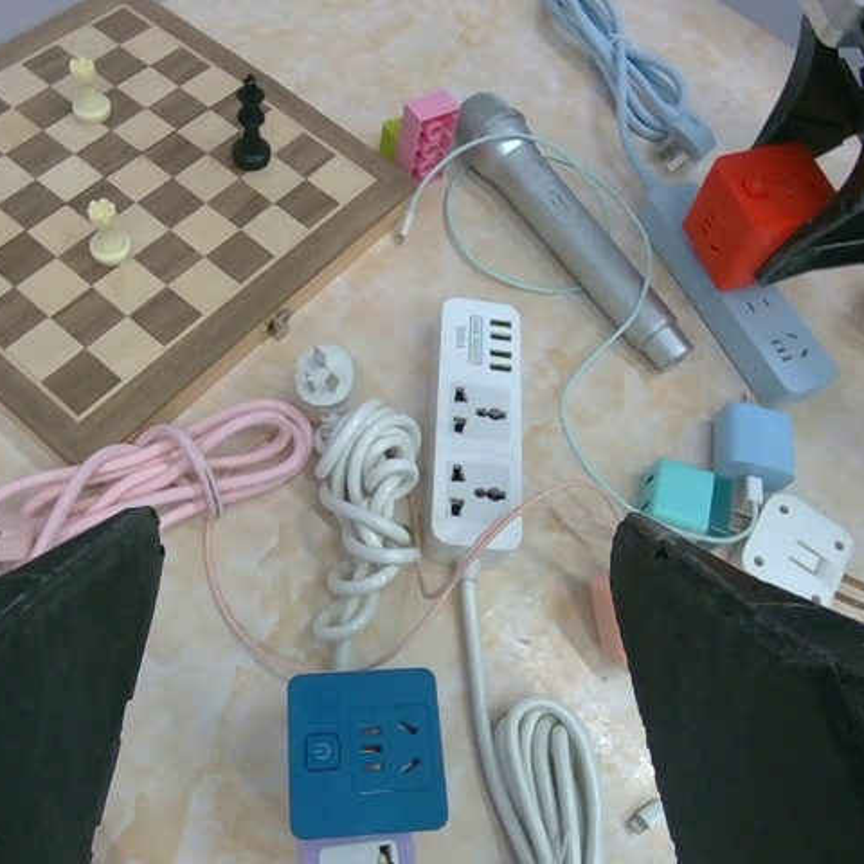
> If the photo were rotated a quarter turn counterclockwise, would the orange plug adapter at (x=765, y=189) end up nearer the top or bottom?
top
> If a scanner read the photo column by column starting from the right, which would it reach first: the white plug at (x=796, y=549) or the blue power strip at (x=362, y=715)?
the white plug
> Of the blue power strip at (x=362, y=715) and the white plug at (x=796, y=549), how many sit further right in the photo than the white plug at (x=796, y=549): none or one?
none
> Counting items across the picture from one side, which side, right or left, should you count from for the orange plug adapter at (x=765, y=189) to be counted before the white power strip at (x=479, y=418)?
right
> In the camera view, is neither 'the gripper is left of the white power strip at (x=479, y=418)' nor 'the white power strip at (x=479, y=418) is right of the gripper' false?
yes
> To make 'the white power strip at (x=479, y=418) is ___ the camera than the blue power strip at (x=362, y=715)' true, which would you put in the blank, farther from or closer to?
farther from
